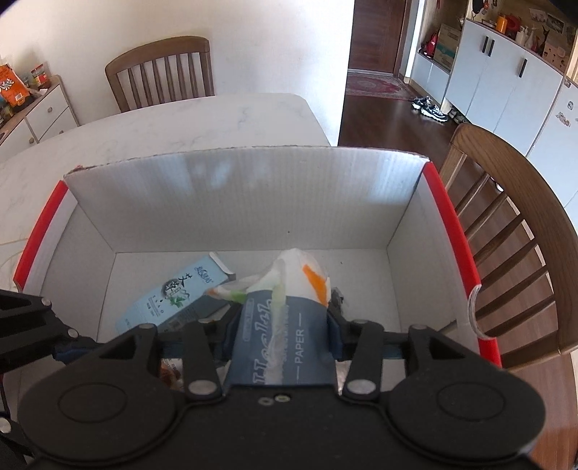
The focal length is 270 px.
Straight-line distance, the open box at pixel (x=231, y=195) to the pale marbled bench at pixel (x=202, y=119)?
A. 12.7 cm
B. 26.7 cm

B

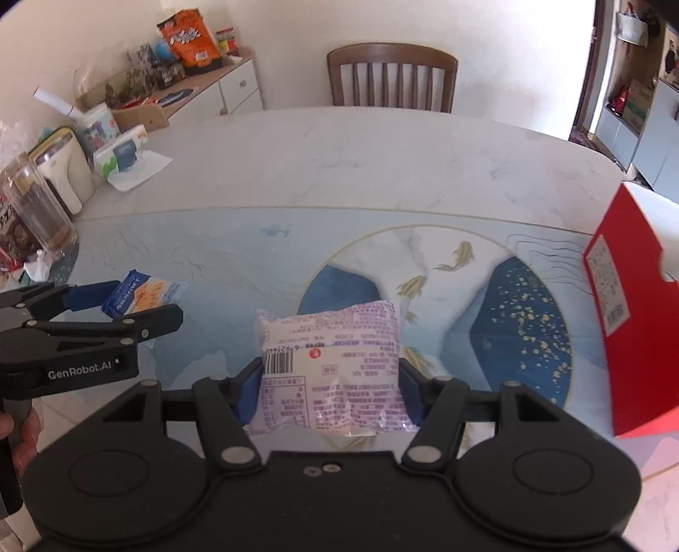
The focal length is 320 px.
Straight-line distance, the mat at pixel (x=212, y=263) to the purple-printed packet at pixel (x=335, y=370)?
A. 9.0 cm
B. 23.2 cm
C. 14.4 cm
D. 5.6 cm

B

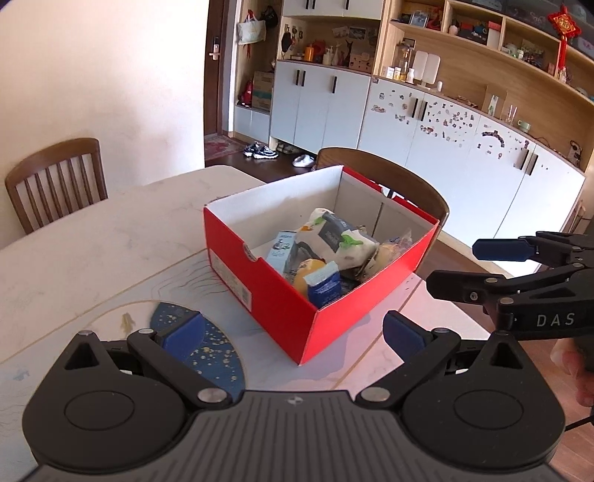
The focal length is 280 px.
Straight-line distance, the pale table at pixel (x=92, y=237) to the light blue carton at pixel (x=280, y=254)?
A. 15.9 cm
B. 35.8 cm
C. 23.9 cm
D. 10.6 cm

B

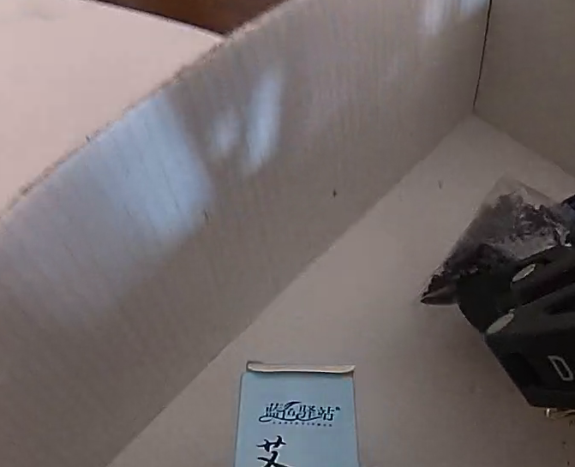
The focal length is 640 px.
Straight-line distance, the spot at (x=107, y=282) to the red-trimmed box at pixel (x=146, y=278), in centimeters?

1.3 cm

